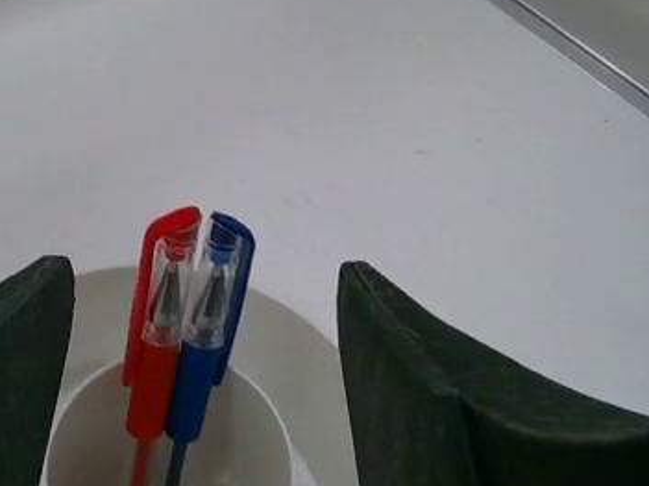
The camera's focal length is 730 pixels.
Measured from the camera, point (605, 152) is 19.5 inches away.
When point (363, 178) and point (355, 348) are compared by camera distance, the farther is point (363, 178).
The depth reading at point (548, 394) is 3.4 inches.
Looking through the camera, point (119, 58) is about 16.4 inches away.
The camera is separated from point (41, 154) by 14.1 inches.
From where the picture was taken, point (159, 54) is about 16.8 inches away.
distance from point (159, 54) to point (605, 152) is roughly 11.6 inches
